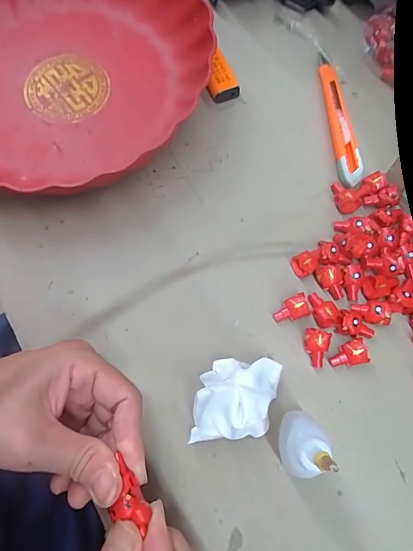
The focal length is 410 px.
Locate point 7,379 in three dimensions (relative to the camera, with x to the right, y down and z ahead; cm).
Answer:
(-9.8, 5.1, 20.0)

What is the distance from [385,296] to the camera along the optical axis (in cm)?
28.6

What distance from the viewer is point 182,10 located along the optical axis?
0.348m

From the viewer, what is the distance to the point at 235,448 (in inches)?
10.28

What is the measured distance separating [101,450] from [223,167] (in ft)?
0.744

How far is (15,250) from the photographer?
30.1 cm

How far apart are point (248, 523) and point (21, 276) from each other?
224 millimetres

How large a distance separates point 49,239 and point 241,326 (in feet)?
0.517

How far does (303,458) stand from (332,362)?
8.8cm

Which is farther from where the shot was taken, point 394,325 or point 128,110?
point 128,110

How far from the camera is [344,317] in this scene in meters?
0.274

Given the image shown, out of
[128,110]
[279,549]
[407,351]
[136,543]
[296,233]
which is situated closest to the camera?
[136,543]

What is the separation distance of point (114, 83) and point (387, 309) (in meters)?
0.288

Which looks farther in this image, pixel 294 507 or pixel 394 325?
pixel 394 325

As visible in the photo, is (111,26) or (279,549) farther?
(111,26)

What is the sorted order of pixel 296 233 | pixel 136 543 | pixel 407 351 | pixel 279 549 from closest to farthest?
pixel 136 543 < pixel 279 549 < pixel 407 351 < pixel 296 233

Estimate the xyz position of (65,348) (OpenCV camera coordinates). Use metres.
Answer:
(-0.075, 0.039, 0.215)

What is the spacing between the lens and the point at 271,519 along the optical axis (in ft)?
0.809

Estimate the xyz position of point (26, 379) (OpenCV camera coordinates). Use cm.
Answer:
(-8.9, 5.2, 20.1)

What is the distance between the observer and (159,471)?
0.252 m

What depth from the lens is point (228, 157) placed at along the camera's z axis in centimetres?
33.2

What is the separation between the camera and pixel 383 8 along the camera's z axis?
35.6 cm

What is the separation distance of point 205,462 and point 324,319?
0.121 meters
